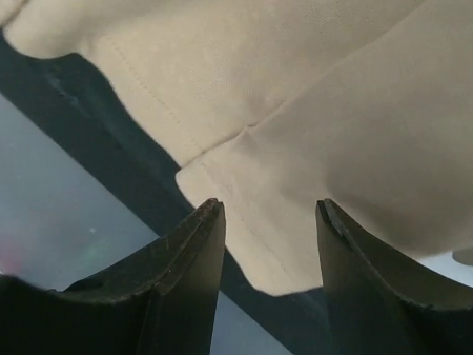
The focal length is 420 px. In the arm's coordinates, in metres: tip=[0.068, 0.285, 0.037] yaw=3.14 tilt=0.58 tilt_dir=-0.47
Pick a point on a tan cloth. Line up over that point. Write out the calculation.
Tan cloth: pixel (389, 57)
Going straight down, the gripper lands at: (302, 169)
Offset right in the picture ~ 0.027 m
Offset up in the picture ~ 0.053 m
Picture right, in the arm's axes = (cos(yaw), sin(yaw)) = (cos(3.14), sin(3.14)) = (-1.000, 0.002)
Picture up, in the arm's axes = (-sin(yaw), cos(yaw)) = (-0.002, -1.000)
Move = offset right * picture right + offset up * picture up = 0.027 * (-1.000, 0.002) + 0.053 * (-0.002, -1.000) = (-0.027, -0.053) m
Goal = tip + move = (0.068, 0.285) + (-0.027, -0.053) = (0.041, 0.232) m
Length of the move = sqrt((-0.027)**2 + (-0.053)**2) = 0.059 m
Lined up to begin with (within 0.02 m)? 0.059 >= 0.02, so no
